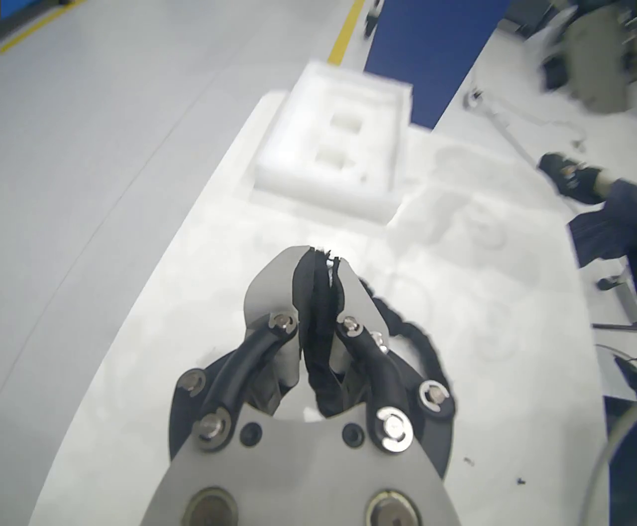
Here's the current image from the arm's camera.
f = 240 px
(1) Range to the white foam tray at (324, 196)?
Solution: Maybe 327 mm.
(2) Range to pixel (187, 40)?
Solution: Maybe 1713 mm.
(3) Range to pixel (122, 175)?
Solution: Maybe 1154 mm.
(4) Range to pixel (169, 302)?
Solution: Maybe 265 mm.
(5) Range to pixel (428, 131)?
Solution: Maybe 449 mm.
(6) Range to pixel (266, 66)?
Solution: Maybe 1640 mm.
